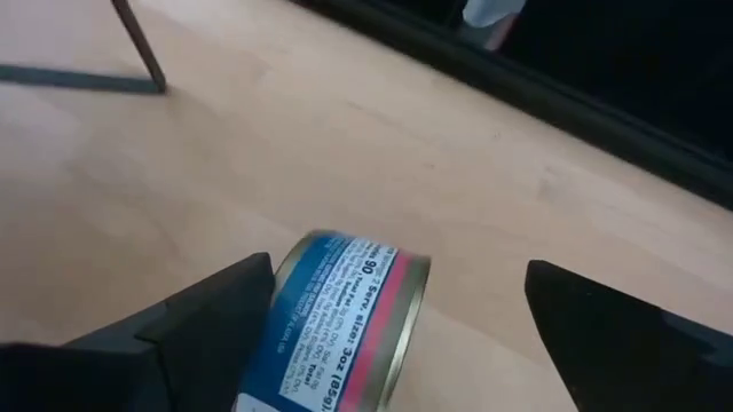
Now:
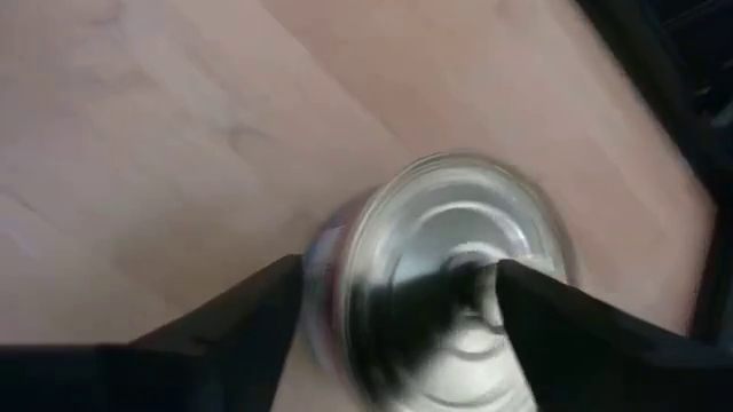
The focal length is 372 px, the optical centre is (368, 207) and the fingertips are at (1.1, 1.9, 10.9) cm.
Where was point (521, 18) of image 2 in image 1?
[567, 189]
